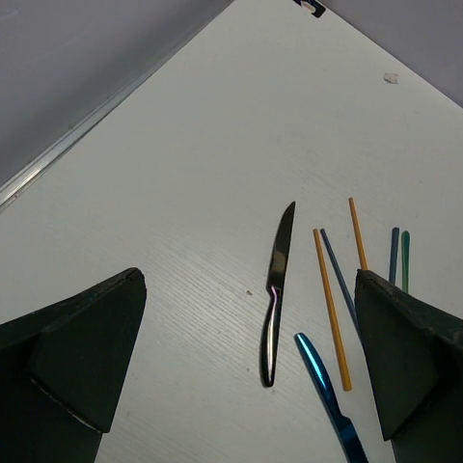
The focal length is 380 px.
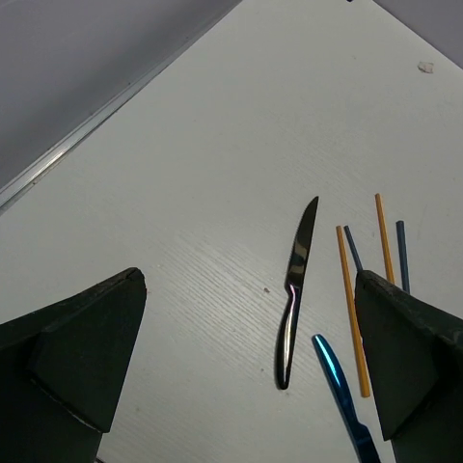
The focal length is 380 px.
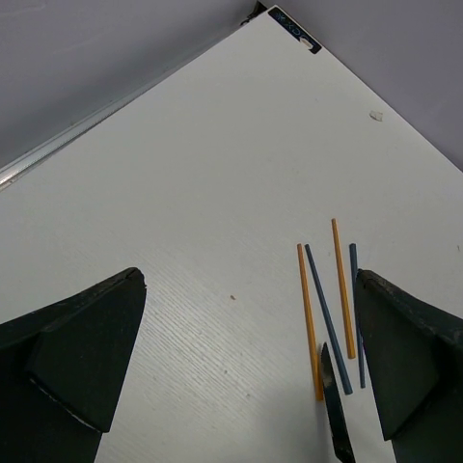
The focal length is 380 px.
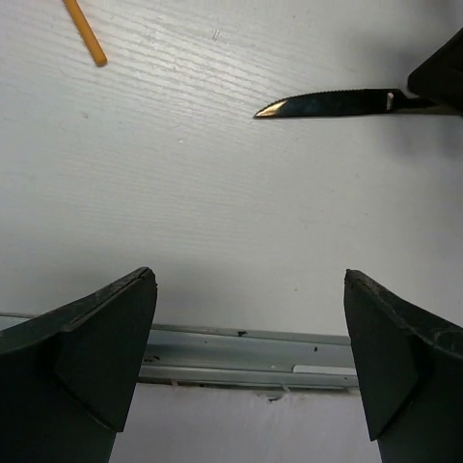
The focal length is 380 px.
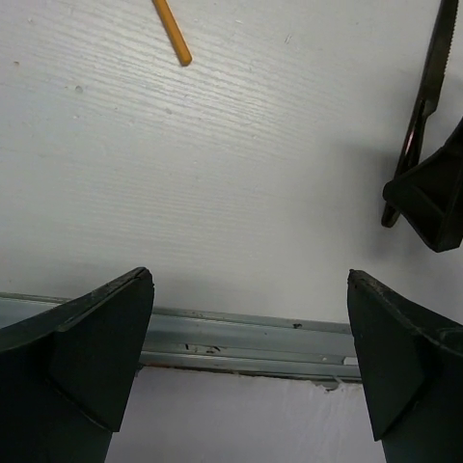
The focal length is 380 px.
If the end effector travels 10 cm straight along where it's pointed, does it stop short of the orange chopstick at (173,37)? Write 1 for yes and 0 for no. 1
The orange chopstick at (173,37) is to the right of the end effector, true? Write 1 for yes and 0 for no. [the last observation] 0
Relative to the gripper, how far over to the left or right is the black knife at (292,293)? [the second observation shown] For the black knife at (292,293): 3.7 cm right.
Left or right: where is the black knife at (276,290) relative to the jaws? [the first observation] Easy: right.
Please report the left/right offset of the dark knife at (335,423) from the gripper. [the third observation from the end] 8.6 cm right to line up with the dark knife at (335,423).
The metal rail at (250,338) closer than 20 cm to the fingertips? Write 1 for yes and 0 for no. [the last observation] 1
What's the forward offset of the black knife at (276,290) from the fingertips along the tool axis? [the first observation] 13.9 cm in the pointing direction.
